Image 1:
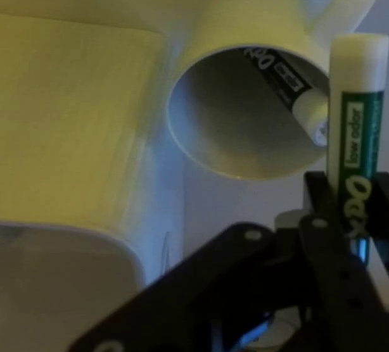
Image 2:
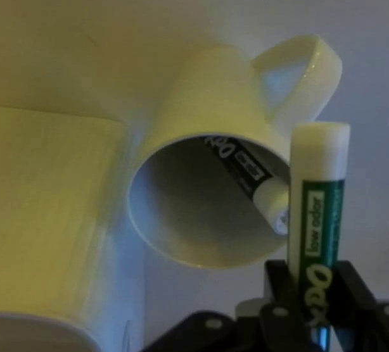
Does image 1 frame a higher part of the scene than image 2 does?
no

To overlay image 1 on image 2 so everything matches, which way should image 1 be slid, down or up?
down

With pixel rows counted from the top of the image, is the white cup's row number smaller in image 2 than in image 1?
no

